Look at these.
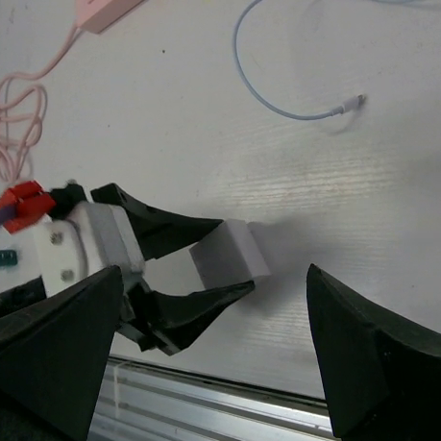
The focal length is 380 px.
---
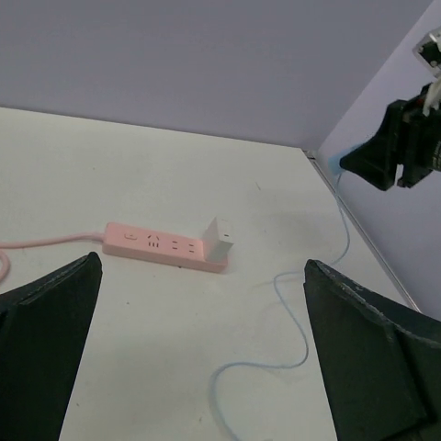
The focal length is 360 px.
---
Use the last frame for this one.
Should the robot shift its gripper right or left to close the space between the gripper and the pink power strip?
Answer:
left
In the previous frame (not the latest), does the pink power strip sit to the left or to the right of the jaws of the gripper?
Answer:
left
